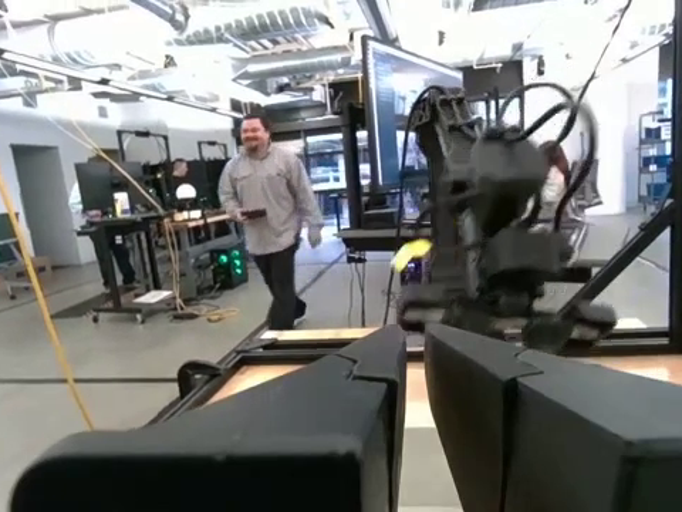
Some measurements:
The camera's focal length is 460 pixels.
<question>Let me know whether the surface at [132, 386] is farther from the camera than 1 meter.
(A) No
(B) Yes</question>
<answer>B</answer>
<question>Which is further into the scene, the surface at [533, 177] or the surface at [603, 354]?
(A) the surface at [533, 177]
(B) the surface at [603, 354]</question>
<answer>B</answer>
<question>What is the Euclidean distance between the surface at [533, 177] and the surface at [84, 205]?
(A) 11.72 meters
(B) 2.40 meters
(C) 6.91 meters
(D) 4.07 meters</question>
<answer>D</answer>
<question>I'm checking: the surface at [461, 394] further than 0.21 meters from the camera?
(A) Yes
(B) No</question>
<answer>B</answer>
<question>please estimate depth for the surface at [84, 205]
(A) 7.84 meters
(B) 3.77 meters</question>
<answer>B</answer>
<question>What's the z-distance of the surface at [29, 97] from the camera?
(A) 8.69 meters
(B) 25.33 meters
(C) 5.09 meters
(D) 14.84 meters</question>
<answer>C</answer>
<question>What's the range from the camera to the surface at [179, 336]?
(A) 3.48 meters
(B) 17.29 meters
(C) 5.94 meters
(D) 10.14 meters</question>
<answer>A</answer>
